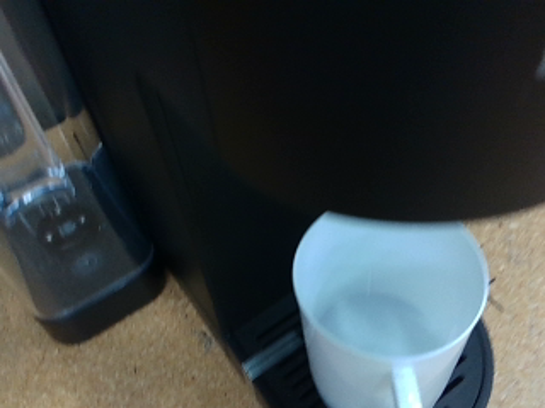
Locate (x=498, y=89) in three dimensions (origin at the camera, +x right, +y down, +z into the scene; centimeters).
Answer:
(3.3, -1.7, 7.9)

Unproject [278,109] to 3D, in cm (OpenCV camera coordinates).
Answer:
(0.0, -1.7, 9.4)

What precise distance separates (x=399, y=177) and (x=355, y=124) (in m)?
0.014

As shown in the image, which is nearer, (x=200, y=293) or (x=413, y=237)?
(x=413, y=237)

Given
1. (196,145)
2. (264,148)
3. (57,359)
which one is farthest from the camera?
(57,359)

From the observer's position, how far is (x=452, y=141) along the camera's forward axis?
0.286 ft

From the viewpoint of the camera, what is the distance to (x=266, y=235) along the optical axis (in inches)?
9.59

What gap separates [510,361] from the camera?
28.7cm

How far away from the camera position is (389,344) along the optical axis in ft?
0.845

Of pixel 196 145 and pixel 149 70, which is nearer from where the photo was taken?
pixel 149 70

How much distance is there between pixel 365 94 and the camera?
8.3cm

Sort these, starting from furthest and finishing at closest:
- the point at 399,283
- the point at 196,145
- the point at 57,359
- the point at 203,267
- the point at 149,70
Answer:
1. the point at 57,359
2. the point at 399,283
3. the point at 203,267
4. the point at 196,145
5. the point at 149,70

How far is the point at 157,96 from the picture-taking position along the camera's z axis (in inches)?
6.28

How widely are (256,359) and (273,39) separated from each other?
0.698 feet

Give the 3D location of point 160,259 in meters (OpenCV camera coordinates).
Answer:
(-0.075, 0.035, 0.326)

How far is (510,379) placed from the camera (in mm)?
280

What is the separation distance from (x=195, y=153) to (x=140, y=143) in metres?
0.025

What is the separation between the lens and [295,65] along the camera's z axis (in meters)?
0.085

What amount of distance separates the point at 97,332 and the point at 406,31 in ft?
0.957

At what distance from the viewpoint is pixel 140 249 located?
30.6 cm

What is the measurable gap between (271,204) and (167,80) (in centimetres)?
11.3

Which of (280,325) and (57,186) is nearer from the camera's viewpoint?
(57,186)

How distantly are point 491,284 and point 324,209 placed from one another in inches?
9.68
